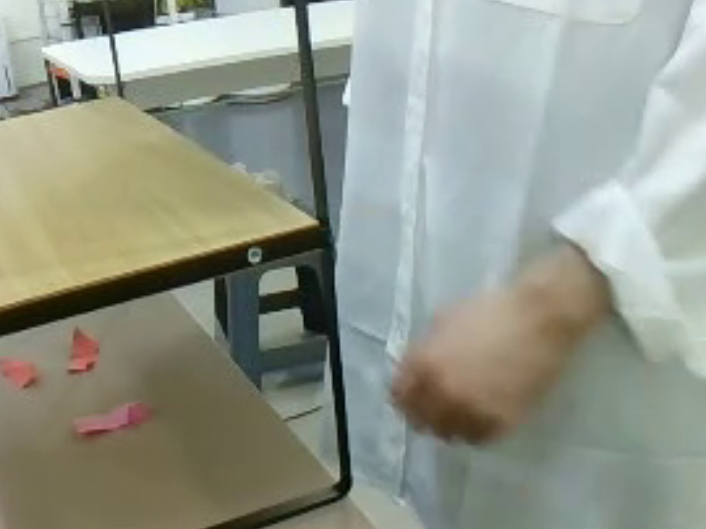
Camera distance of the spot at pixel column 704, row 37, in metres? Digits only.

0.412

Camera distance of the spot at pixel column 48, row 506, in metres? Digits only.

0.517

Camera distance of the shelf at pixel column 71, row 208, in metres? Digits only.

0.507

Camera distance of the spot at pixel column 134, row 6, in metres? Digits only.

5.648

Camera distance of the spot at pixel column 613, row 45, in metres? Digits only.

0.497

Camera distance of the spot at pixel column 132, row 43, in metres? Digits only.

2.205

